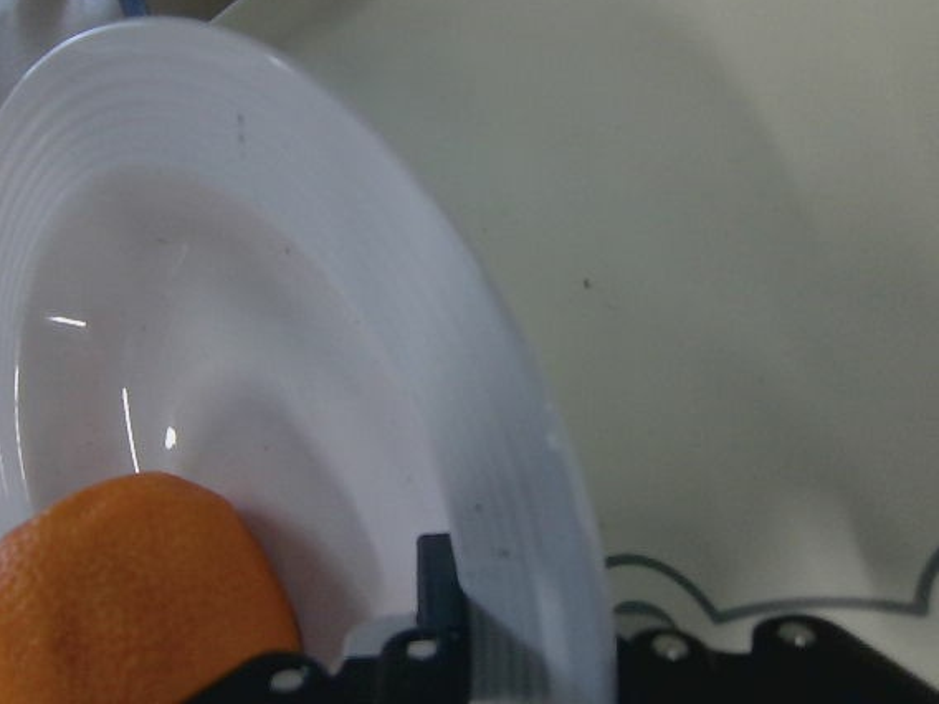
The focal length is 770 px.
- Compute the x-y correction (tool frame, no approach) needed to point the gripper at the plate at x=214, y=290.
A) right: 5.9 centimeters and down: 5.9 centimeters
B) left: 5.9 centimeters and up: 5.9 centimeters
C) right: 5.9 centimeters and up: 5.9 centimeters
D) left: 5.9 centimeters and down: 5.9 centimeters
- B) left: 5.9 centimeters and up: 5.9 centimeters
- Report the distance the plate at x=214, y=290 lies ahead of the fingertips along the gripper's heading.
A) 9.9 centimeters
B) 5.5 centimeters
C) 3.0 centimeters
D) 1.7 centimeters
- C) 3.0 centimeters
